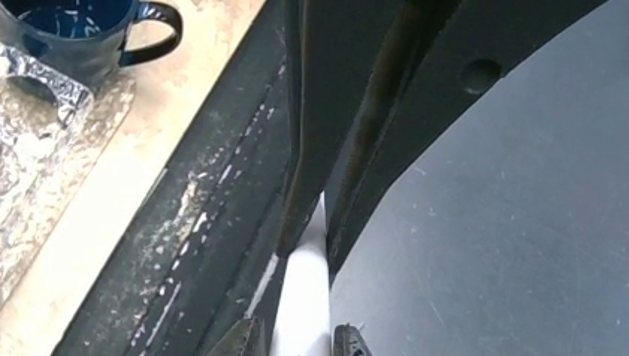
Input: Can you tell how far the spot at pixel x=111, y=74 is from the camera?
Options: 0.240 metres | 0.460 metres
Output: 0.460 metres
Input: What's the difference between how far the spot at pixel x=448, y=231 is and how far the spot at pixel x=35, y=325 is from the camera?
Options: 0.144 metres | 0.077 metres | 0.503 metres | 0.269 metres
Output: 0.144 metres
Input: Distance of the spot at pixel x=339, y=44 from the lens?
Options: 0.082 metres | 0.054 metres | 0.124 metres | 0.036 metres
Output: 0.124 metres
